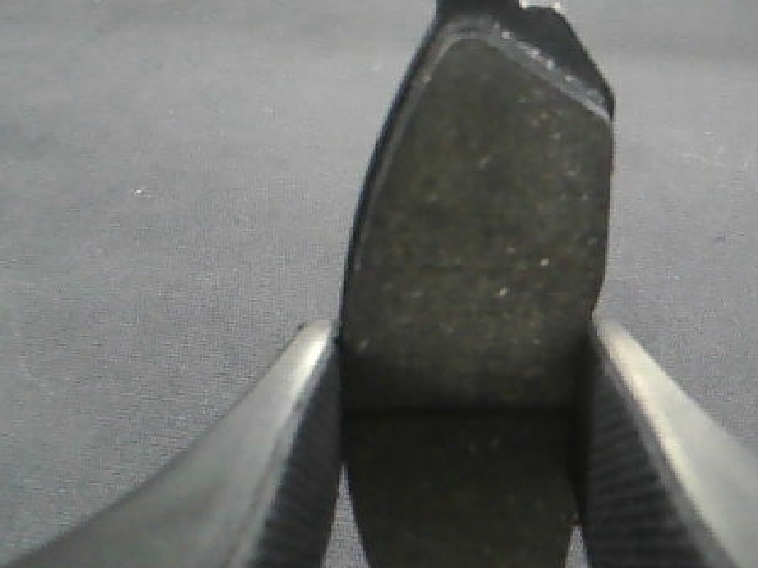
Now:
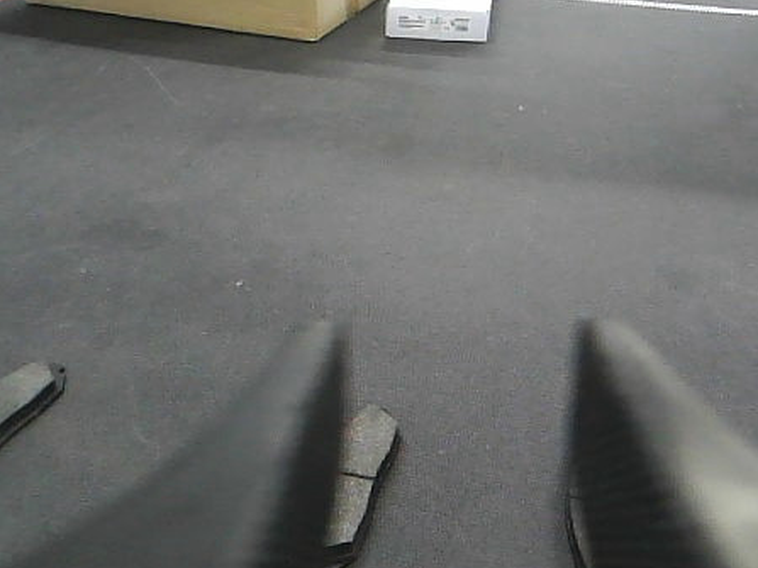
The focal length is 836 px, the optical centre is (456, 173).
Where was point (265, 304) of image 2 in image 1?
[170, 212]
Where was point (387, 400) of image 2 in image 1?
[311, 311]
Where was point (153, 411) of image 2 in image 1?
[42, 343]
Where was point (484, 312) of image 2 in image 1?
hidden
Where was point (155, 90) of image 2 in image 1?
out of view
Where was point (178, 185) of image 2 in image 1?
[68, 83]
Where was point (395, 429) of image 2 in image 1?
hidden
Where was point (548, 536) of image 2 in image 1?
hidden
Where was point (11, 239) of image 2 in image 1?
out of view
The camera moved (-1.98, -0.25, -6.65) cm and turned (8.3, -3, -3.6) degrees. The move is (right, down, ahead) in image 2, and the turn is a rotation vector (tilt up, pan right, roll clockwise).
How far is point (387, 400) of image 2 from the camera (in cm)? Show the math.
In image 1: (311, 311)
Lens distortion: small
With the camera's turn undone = (311, 311) rotated by (-8.3, 3, 3.6) degrees = (339, 429)
Disparity in x = 339 - 387 = -48 px
Pixels from centre = 339 - 456 = -117 px
Depth = (focal length · move right - pixels from centre · move ahead) / disparity = (836 · (-1.98) - (-117) · (-6.65)) / (-48) = (-1655.28 - 778.05) / (-48) = -2433.33 / (-48) = 50.7 cm
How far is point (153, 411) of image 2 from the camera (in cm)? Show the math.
In image 1: (42, 343)
Lens distortion: small
With the camera's turn undone = (42, 343) rotated by (-8.3, 3, 3.6) degrees = (67, 442)
Disparity in x = 67 - 153 = -86 px
Pixels from centre = 67 - 456 = -389 px
Depth = (focal length · move right - pixels from centre · move ahead) / disparity = (836 · (-1.98) - (-389) · (-6.65)) / (-86) = (-1655.28 - 2586.85) / (-86) = -4242.13 / (-86) = 49.3 cm
